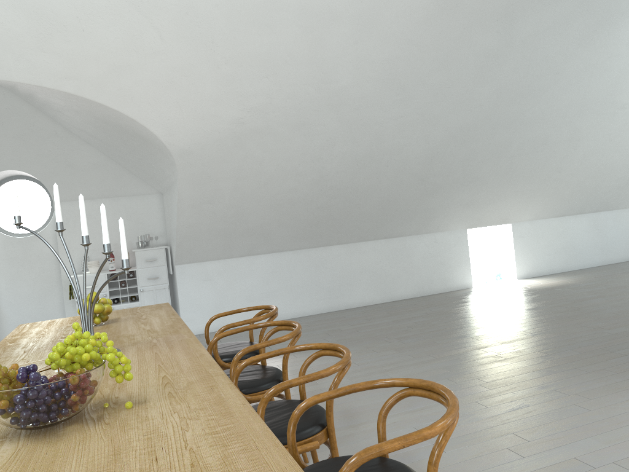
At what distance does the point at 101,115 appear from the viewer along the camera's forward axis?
5.10 metres

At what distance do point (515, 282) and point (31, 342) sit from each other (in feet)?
23.4

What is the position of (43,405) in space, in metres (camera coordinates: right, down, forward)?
(-0.73, 0.50, 1.47)

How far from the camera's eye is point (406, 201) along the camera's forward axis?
7.24 meters

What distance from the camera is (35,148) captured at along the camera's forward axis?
6411 millimetres

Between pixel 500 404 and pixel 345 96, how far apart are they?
3.18 m

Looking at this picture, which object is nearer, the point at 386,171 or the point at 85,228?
the point at 85,228

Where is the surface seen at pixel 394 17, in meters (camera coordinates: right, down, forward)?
(0.70, -1.78, 4.80)

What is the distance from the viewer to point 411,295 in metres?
7.99

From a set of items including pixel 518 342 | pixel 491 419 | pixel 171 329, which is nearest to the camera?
pixel 171 329

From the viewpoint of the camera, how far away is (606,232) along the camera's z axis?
9320 mm

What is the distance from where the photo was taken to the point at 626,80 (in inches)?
257

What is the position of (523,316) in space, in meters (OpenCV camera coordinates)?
(2.30, 1.07, 6.01)

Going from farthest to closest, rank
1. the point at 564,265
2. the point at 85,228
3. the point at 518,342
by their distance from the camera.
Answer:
the point at 564,265 > the point at 518,342 > the point at 85,228

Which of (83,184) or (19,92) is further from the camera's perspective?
(83,184)

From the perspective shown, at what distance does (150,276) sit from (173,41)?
3497 millimetres

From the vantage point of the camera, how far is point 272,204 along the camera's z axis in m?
6.45

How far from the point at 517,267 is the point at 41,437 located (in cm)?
819

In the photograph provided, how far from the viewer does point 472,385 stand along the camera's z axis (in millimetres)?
3940

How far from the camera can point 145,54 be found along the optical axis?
14.4ft

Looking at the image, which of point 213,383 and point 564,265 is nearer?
point 213,383

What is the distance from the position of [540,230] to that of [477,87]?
3.89 metres

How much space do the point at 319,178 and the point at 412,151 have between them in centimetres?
115
